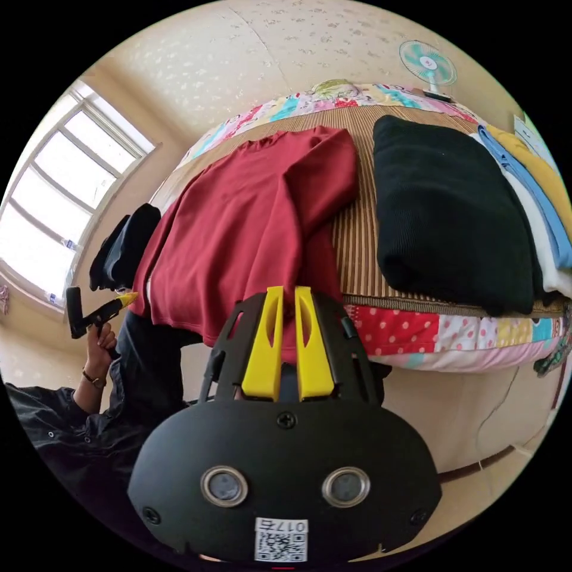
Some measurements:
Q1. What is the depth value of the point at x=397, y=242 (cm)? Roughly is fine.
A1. approx. 15 cm

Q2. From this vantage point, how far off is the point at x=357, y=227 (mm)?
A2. approx. 237 mm

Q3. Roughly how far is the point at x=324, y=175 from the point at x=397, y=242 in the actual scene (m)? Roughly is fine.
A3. approx. 0.20 m

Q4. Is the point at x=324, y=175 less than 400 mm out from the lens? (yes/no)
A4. yes

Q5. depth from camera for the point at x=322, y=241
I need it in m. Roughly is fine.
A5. approx. 0.24 m

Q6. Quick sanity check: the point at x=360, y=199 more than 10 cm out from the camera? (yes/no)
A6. yes

